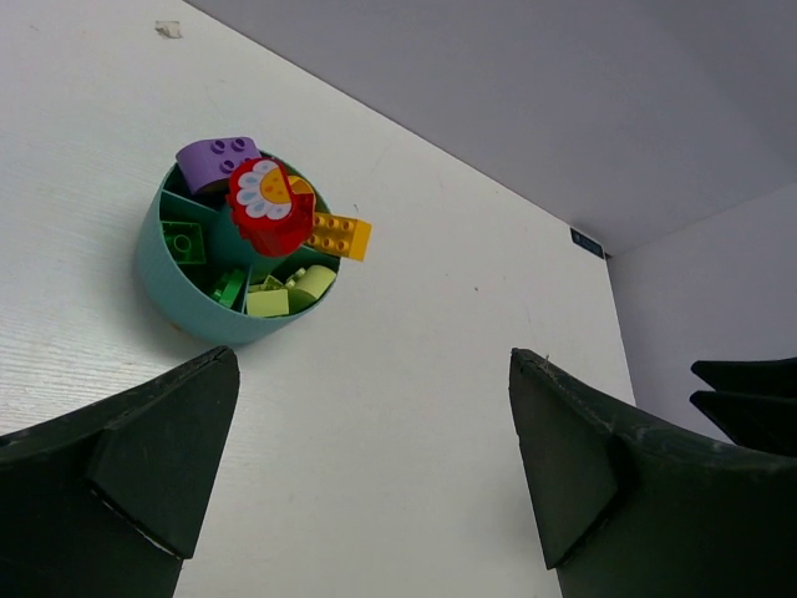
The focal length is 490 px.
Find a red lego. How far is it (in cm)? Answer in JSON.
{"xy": [272, 217], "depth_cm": 30.8}
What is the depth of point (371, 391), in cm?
50.9
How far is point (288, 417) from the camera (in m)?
0.44
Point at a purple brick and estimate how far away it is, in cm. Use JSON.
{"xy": [208, 161], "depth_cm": 34.0}
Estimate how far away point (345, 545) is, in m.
0.43
